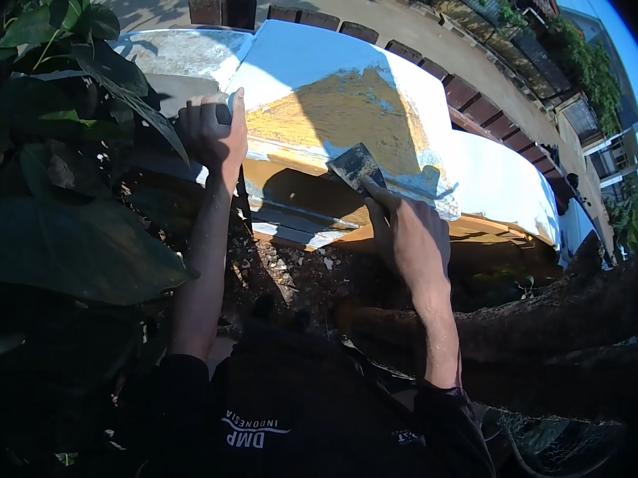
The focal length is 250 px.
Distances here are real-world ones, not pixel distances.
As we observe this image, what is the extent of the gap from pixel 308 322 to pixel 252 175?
42.00 inches

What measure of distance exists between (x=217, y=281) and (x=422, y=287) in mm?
271

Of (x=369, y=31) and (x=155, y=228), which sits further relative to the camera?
(x=369, y=31)

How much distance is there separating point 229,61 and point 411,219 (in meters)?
0.418

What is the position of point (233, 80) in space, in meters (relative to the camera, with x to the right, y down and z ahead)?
(-0.147, -0.276, 0.344)

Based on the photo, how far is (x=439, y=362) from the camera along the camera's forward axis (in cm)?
27.3

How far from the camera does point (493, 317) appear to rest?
0.286m

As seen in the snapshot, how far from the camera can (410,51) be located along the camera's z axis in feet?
1.689

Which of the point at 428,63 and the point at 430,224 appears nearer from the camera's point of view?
the point at 430,224

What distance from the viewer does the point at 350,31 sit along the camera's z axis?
48.7 centimetres

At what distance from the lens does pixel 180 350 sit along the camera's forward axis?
25.9 cm

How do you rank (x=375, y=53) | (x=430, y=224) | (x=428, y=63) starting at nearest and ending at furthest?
(x=430, y=224)
(x=375, y=53)
(x=428, y=63)

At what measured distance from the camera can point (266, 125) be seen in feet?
1.083

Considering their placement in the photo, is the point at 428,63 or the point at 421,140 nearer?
the point at 421,140

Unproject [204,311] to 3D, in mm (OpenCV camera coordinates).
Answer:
(-154, 100, 298)

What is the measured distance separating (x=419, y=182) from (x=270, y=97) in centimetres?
27.8

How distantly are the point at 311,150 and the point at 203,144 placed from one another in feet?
0.519

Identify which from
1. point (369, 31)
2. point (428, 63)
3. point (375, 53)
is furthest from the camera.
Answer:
point (428, 63)

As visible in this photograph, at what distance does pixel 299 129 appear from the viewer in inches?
13.30

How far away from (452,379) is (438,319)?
0.421ft

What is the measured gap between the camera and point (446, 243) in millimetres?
267

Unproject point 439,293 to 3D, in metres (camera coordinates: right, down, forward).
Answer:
(0.132, 0.060, 0.243)

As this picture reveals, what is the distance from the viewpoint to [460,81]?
21.11 inches
